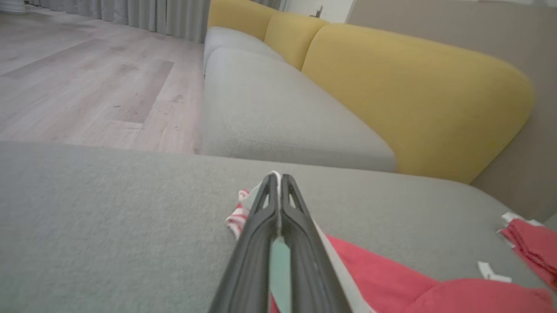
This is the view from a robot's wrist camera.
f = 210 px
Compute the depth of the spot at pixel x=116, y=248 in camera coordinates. Around 16.4 cm.
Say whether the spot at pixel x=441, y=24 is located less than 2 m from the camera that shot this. Yes.
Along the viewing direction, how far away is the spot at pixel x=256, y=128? 49.1 cm, roughly.
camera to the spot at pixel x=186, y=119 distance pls Close to 111.5 cm.
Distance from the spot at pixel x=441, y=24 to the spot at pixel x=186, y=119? About 129.0 cm, straight-line.
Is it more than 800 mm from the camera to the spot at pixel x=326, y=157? No.
